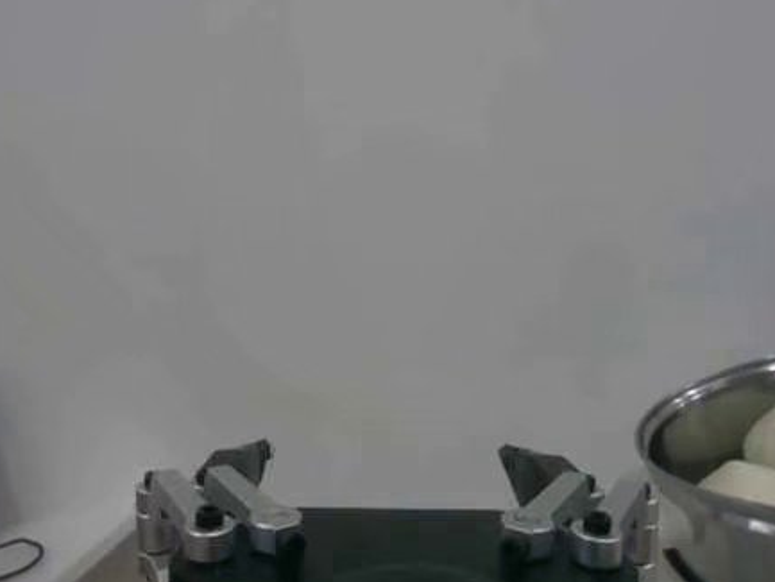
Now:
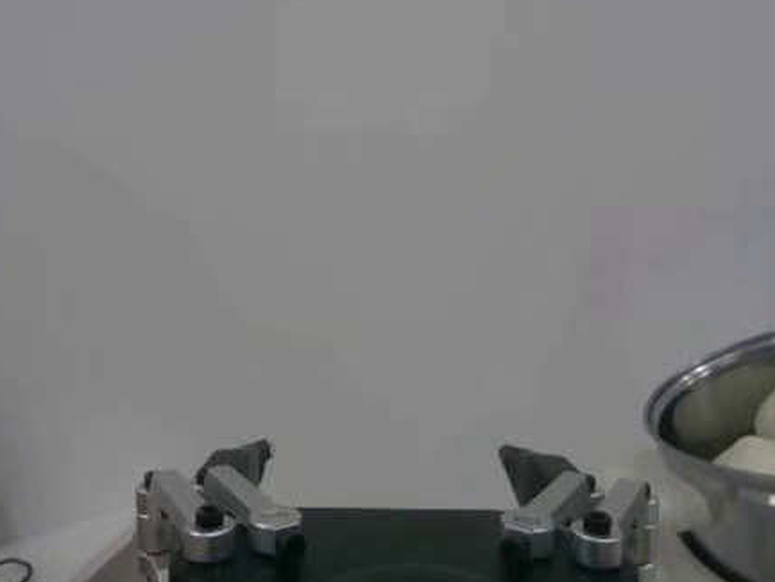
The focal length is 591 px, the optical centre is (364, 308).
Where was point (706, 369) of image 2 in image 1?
[697, 393]
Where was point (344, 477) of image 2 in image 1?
[345, 475]
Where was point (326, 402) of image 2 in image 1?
[331, 402]
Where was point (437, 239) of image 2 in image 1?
[447, 250]
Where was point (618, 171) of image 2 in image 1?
[626, 193]
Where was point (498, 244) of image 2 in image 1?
[505, 258]
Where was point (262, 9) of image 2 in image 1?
[286, 18]
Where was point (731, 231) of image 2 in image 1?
[732, 258]
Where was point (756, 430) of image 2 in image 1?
[744, 454]
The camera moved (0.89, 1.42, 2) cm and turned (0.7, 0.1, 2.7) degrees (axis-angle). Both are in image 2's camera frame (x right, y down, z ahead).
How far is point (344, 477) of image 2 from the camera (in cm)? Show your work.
Same point in image 1: (345, 475)
Lens distortion: small
Corrected for the turn = (345, 475) rotated by (-0.7, -0.1, -2.7) degrees = (352, 484)
Shift in x = 352 - 344 = 8 px, too small to triangulate
Depth ≈ 68.5 cm
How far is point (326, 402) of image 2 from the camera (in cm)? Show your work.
Same point in image 1: (331, 402)
Lens distortion: small
Corrected for the turn = (331, 402) rotated by (-0.7, -0.1, -2.7) degrees = (335, 411)
Shift in x = 335 - 326 = 9 px, too small to triangulate
Depth ≈ 68.0 cm
